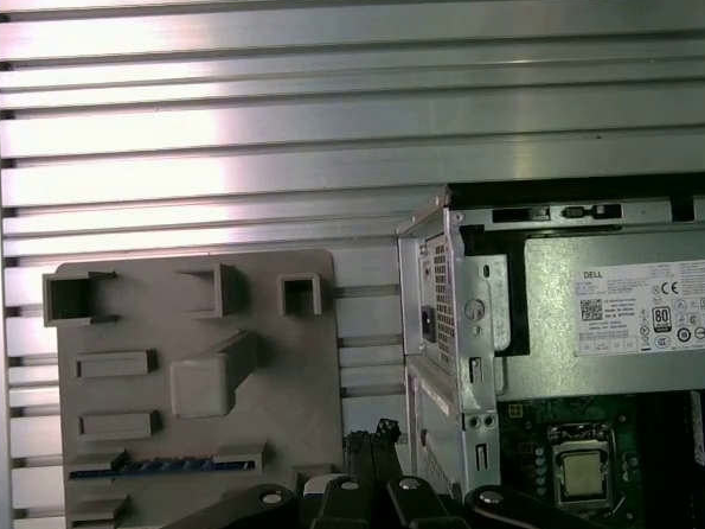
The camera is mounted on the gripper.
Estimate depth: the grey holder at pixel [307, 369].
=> The camera is 36.7 cm from the grey holder at pixel [307, 369].
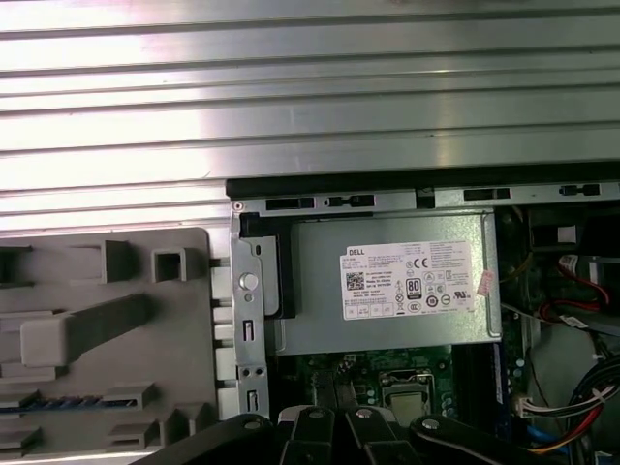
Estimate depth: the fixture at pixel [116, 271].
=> The camera is 34.8 cm from the fixture at pixel [116, 271].
